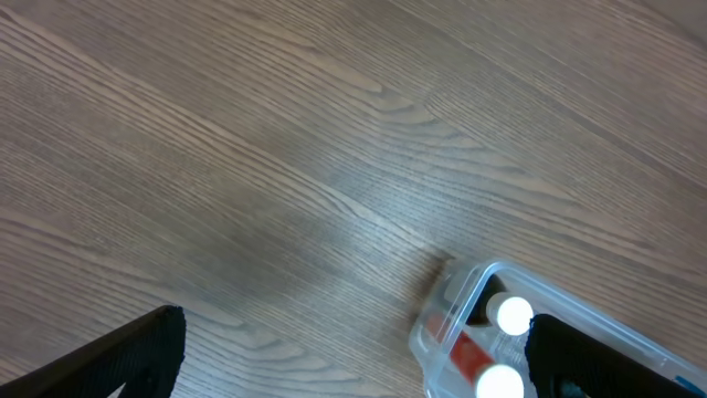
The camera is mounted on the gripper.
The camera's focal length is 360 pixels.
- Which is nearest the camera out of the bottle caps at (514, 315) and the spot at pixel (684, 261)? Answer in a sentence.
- In this photo, of the bottle caps at (514, 315) and the spot at pixel (684, 261), the one closer to the camera is the bottle caps at (514, 315).
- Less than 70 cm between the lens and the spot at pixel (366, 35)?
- Yes
